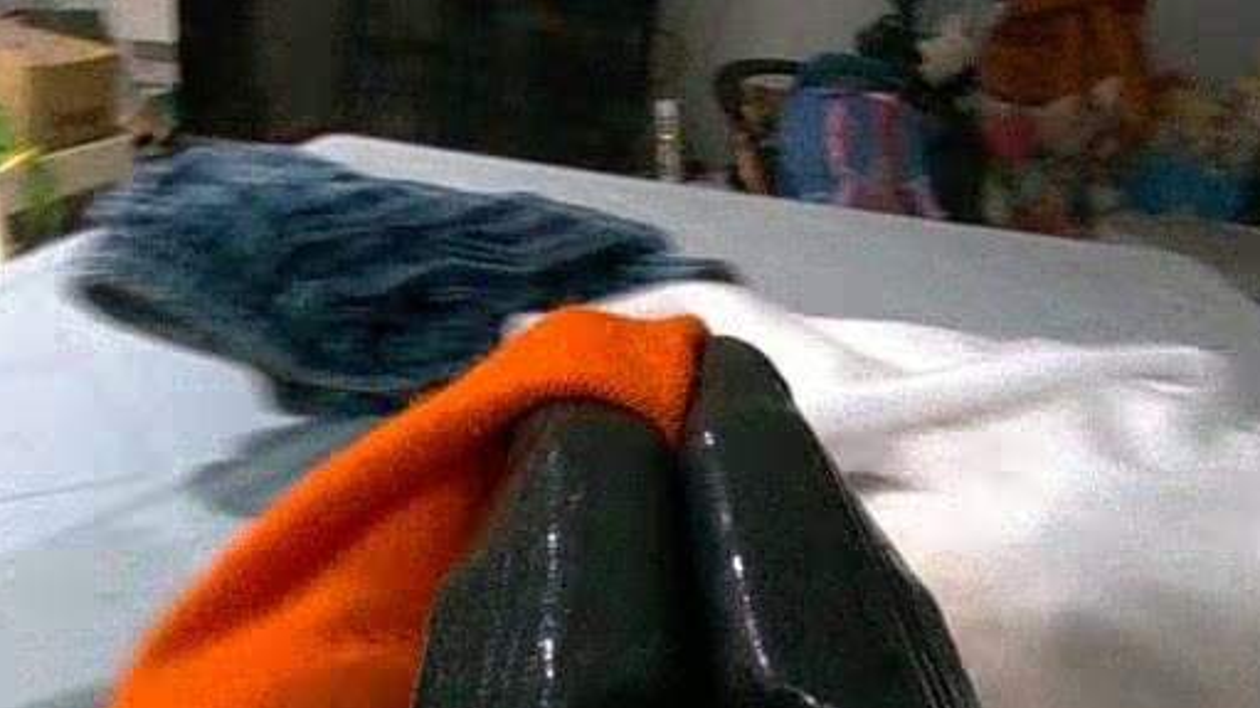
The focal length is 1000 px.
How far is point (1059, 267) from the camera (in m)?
0.833
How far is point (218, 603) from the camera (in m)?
0.096
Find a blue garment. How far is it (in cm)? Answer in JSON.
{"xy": [361, 289], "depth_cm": 39.6}
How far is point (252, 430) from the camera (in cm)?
39.2
